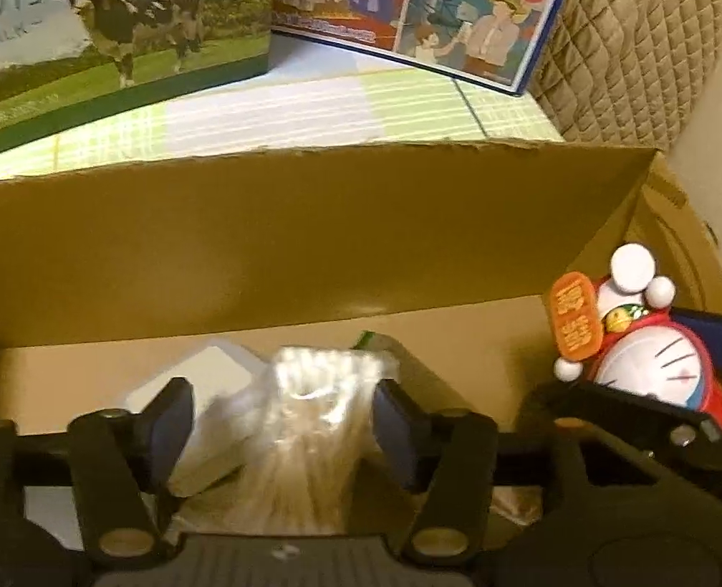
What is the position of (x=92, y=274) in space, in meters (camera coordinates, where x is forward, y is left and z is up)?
(0.190, 0.104, 0.007)

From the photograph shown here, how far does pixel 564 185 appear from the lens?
0.203 meters

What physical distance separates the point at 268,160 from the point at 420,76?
0.890 ft

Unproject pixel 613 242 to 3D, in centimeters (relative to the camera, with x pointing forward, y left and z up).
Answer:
(23.2, -12.0, 2.2)

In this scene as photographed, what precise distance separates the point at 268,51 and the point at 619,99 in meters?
0.463

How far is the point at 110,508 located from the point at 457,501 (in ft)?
0.165

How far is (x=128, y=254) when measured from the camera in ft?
0.604

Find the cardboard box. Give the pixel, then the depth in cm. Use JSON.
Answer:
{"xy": [228, 264], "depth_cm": 20.5}

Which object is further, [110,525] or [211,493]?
[211,493]

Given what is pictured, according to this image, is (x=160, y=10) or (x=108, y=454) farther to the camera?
(x=160, y=10)

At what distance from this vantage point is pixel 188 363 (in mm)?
214

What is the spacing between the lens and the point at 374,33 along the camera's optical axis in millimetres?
368

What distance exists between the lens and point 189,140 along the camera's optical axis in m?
0.320

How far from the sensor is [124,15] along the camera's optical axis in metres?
0.257

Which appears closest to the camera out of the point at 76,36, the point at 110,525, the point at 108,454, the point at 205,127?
the point at 110,525

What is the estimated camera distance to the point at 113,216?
0.532ft

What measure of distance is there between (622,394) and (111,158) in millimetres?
307

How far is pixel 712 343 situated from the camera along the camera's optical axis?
15.4 cm
